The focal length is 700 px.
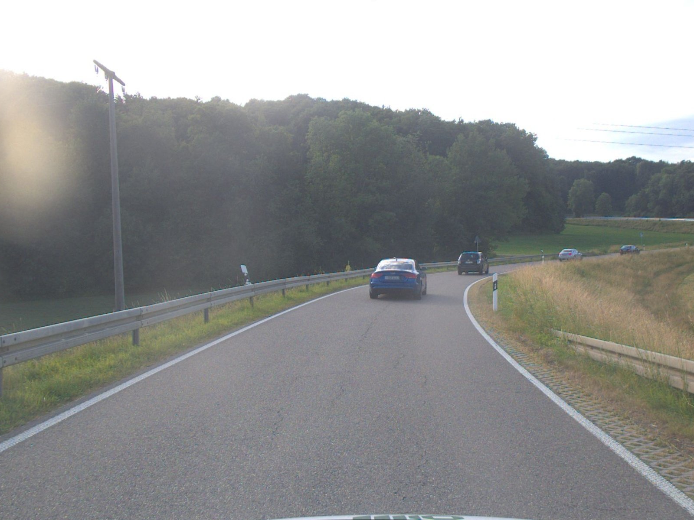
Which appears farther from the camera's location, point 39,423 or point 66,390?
point 66,390

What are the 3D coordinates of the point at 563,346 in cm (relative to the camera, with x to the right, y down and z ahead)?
(368, 140, 1180)

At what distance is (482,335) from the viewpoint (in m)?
13.7

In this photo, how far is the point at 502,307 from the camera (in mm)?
19649

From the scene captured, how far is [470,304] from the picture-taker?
21732 mm

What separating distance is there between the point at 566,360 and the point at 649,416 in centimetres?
342

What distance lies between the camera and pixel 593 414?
7000 mm

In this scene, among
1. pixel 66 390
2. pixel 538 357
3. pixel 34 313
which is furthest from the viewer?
pixel 34 313

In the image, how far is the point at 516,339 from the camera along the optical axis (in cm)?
1305

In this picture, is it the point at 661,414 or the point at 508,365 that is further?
the point at 508,365

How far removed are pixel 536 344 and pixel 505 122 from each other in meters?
30.6

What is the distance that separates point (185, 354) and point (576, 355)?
596cm

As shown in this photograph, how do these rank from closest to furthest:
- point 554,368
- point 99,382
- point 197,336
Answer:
point 99,382 < point 554,368 < point 197,336

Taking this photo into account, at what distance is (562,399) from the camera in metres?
7.75

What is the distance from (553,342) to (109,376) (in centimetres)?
741

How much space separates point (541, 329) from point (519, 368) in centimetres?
415

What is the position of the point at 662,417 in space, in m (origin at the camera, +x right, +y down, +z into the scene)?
(3.15, 1.50, 6.90)

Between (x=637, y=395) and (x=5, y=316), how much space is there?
257 feet

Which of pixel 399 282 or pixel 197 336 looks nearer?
pixel 197 336

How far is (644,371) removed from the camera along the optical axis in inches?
322

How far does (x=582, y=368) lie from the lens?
964 centimetres

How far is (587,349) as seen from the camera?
10397 millimetres

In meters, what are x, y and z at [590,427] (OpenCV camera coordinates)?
(2.23, 1.47, 6.37)
